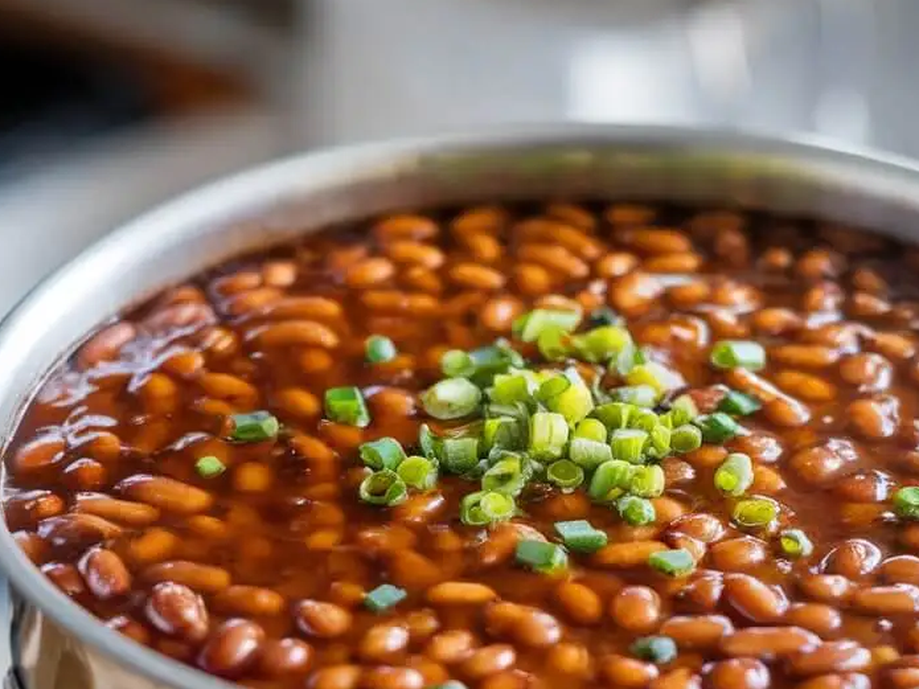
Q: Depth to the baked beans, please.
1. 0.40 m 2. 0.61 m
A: 2
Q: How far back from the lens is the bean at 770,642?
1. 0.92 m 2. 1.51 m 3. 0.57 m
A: 3
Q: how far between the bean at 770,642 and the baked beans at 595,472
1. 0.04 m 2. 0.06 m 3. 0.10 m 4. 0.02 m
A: 2
